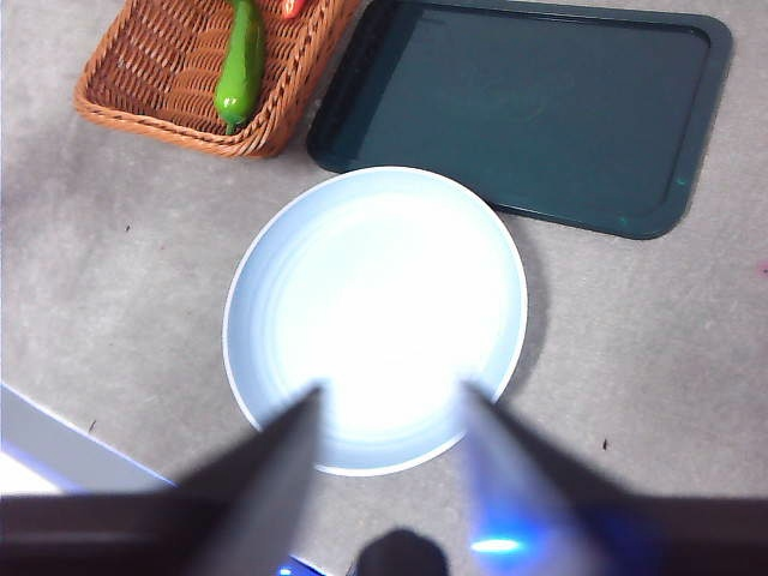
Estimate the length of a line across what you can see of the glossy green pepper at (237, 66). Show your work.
Physical span ≈ 3.1 cm
Opposite edges: (223, 64), (263, 71)
Span in the image = √((263 - 223)² + (71 - 64)²) = 41 px
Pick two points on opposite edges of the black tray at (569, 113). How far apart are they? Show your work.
Physical span ≈ 26.7 cm
Opposite edges: (345, 57), (706, 135)
Span in the image = √((706 - 345)² + (135 - 57)²) = 369 px
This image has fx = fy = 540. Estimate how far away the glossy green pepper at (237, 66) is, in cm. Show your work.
Depth = focal length × physical span / span in the image = 540 × 3.1 / 41 = 40.8 cm
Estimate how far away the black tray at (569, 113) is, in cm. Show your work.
Depth = focal length × physical span / span in the image = 540 × 26.7 / 369 = 39.1 cm
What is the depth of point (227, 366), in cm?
35.5
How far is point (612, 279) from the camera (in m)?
0.325
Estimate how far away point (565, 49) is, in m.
0.381
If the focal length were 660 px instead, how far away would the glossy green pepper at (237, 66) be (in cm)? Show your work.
Depth = focal length × physical span / span in the image = 660 × 3.1 / 41 = 49.9 cm
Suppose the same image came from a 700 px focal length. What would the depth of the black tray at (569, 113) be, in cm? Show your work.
Depth = focal length × physical span / span in the image = 700 × 26.7 / 369 = 50.7 cm
